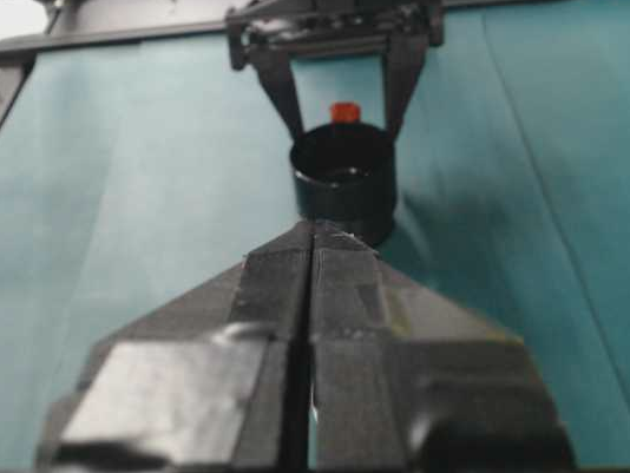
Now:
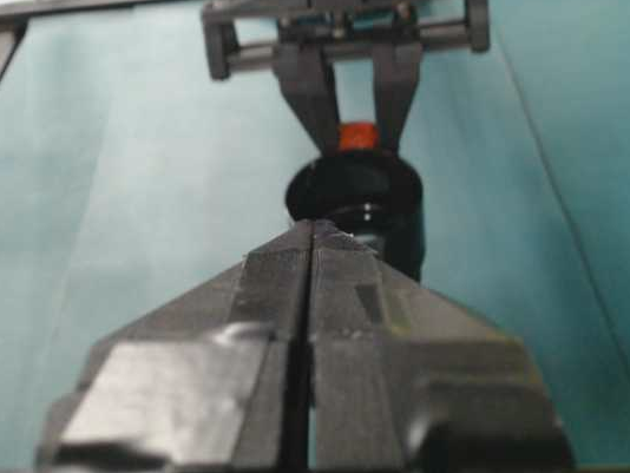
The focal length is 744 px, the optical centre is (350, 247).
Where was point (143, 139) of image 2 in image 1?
[148, 173]
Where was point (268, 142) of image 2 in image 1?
[270, 176]
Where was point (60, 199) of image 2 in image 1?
[66, 232]
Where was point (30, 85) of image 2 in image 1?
[37, 119]
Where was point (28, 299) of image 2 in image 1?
[33, 330]
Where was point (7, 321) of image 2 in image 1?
[12, 352]
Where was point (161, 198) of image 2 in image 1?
[164, 231]
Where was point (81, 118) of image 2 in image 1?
[87, 152]
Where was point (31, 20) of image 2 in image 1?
[39, 56]
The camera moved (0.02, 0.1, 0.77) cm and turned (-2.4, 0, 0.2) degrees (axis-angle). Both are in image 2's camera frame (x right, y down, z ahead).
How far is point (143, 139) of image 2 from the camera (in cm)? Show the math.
Match in image 1: (148, 173)
Lens distortion: small
With the camera's turn undone = (148, 173) rotated by (2.4, 0, -0.2) degrees = (147, 142)
Parallax in x = 147 - 143 = 4 px, too small to triangulate
Depth by eye ≈ 59.9 cm
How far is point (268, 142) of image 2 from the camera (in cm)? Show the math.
Match in image 1: (270, 176)
Lens distortion: small
With the camera's turn undone = (270, 176) rotated by (2.4, 0, -0.2) degrees = (269, 145)
Parallax in y = 145 - 142 = 3 px, too small to triangulate
Depth by eye ≈ 58.1 cm
